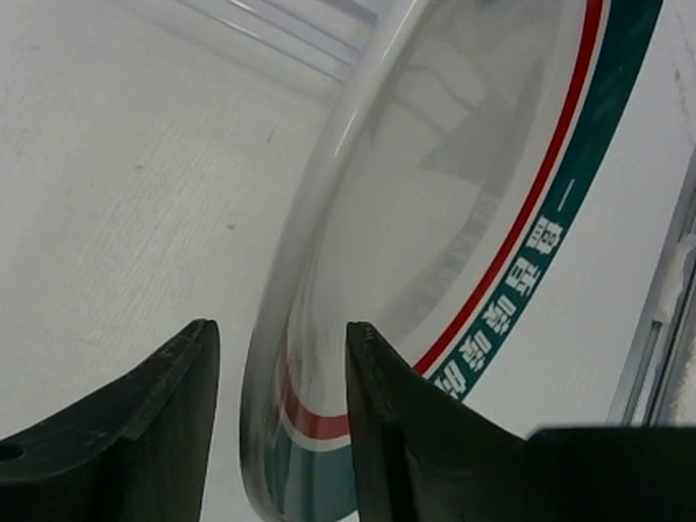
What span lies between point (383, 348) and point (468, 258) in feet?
0.397

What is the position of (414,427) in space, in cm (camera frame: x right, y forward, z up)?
(0.9, 8.5, -2.2)

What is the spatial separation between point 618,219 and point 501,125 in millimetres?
267

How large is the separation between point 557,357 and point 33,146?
1.115 ft

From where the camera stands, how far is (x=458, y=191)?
0.217 metres

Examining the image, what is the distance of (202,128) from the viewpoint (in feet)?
1.243

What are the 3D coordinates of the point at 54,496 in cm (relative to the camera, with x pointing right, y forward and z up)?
(-2.6, 5.5, -2.1)

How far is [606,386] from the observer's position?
1.377 feet

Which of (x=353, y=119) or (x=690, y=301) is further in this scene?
(x=690, y=301)

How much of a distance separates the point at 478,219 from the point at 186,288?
19.0 cm

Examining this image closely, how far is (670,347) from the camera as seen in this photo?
0.439m

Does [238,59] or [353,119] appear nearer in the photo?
[353,119]

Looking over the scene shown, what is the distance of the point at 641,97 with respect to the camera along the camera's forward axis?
0.471m

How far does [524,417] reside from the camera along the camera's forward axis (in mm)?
400

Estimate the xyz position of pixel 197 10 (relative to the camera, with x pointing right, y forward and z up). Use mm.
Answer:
(-93, 392, 155)

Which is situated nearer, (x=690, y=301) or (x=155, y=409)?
(x=155, y=409)

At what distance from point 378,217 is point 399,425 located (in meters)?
0.101

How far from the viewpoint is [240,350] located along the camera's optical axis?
36.2cm

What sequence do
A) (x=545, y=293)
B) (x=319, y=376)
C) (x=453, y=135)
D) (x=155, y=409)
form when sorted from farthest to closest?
(x=545, y=293), (x=453, y=135), (x=319, y=376), (x=155, y=409)

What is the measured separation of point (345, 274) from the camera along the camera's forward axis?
17.2 cm

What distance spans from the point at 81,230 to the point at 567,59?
0.263 metres

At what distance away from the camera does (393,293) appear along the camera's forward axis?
0.206 m

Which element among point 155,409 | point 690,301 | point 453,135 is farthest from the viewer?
point 690,301
